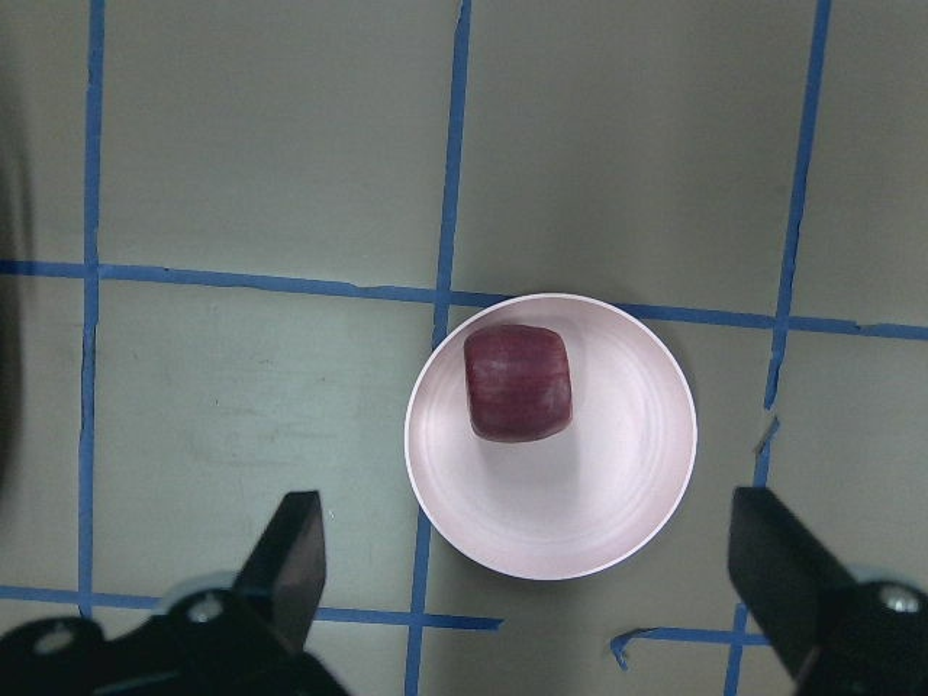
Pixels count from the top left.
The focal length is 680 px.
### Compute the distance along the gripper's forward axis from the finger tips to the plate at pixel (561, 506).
29.8 cm.

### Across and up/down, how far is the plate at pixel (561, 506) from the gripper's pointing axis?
Go 4.2 cm right and 13.9 cm down.

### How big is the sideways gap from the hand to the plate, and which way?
Should be 4.2 cm right.

